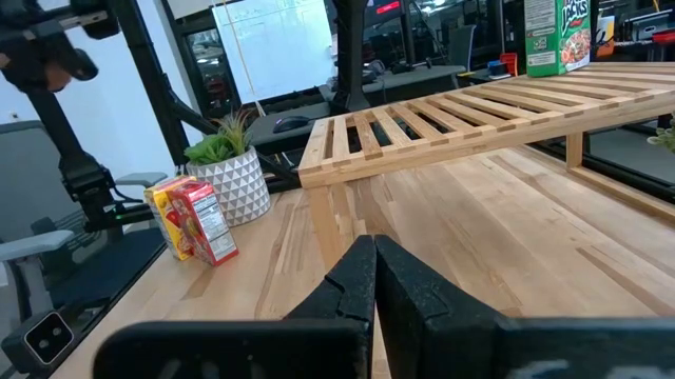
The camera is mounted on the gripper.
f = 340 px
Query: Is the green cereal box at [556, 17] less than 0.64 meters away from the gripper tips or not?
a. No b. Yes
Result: b
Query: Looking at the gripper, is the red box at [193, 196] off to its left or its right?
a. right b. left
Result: b
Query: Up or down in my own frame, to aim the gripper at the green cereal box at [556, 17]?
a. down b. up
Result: b
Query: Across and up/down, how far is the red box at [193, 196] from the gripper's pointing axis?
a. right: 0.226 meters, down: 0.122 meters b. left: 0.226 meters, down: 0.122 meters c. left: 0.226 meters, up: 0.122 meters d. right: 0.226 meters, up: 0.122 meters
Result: b
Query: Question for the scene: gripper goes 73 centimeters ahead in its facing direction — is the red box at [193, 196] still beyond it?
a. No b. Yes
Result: a
